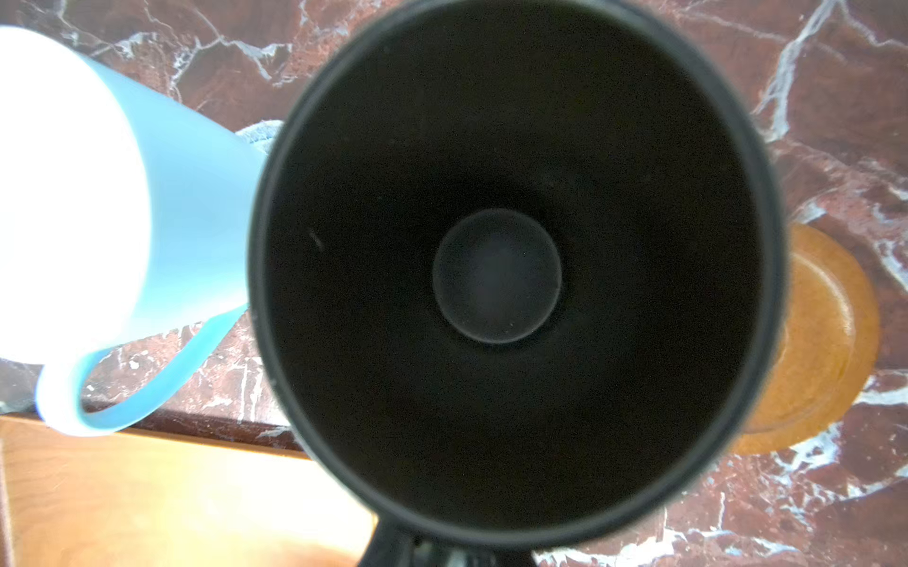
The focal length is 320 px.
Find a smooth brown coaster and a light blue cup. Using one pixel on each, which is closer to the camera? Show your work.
Smooth brown coaster: pixel (818, 365), depth ≈ 15.2 cm
Light blue cup: pixel (127, 190), depth ≈ 8.1 cm
Comparison: 8.1 < 15.2
Answer: light blue cup
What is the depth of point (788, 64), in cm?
15.1
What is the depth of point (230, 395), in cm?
21.1
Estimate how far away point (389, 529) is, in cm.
6.0
